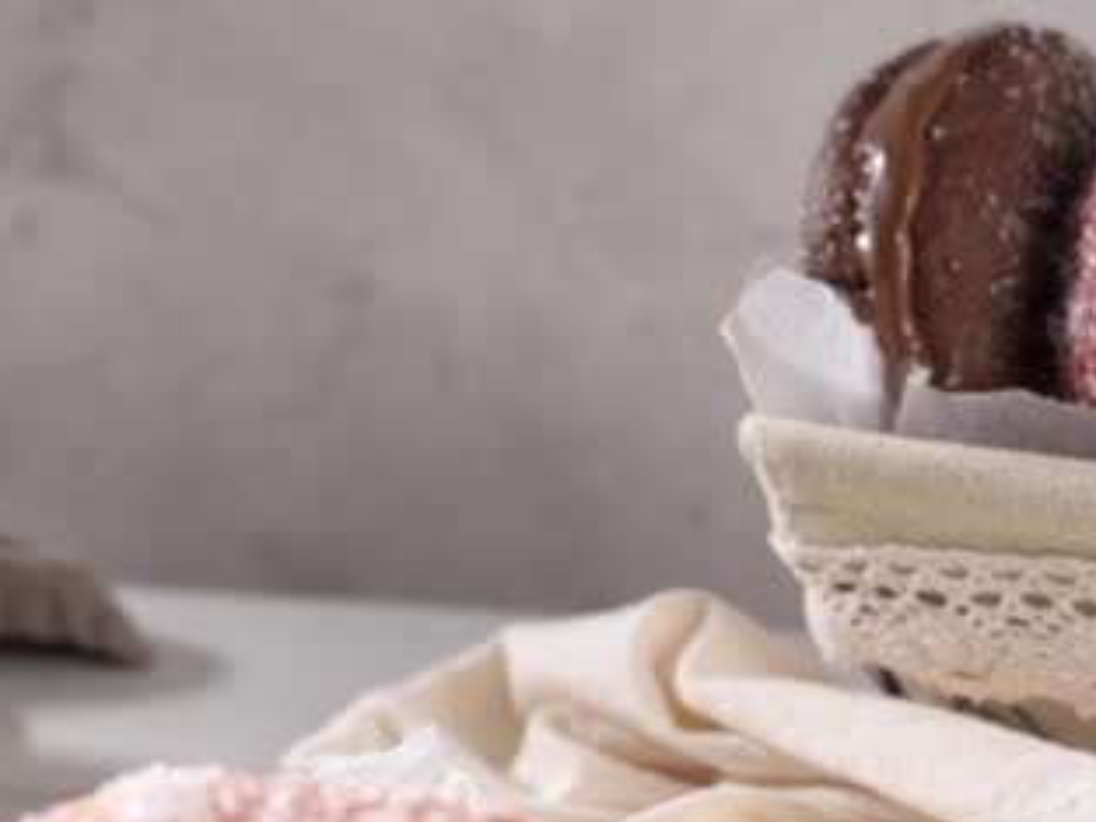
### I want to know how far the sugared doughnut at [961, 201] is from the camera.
26.0 in.

